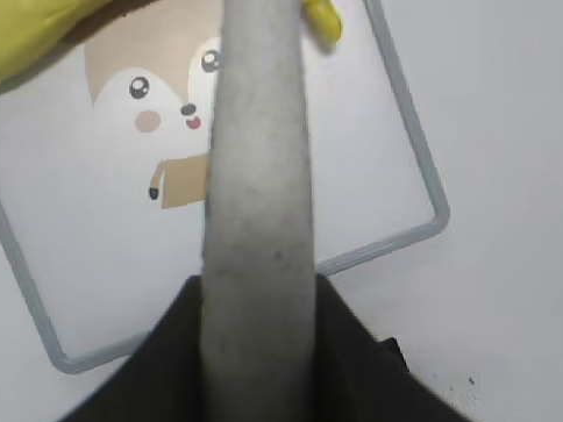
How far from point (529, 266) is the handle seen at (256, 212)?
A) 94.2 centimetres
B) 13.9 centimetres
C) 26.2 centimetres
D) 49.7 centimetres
C)
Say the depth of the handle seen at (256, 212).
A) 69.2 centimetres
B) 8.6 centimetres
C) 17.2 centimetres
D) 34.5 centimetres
B)
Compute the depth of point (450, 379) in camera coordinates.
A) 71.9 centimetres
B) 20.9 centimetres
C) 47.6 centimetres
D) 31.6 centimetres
D)
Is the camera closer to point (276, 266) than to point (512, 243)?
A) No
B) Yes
B)
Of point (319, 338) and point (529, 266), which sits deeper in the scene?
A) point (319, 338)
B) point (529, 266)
B)
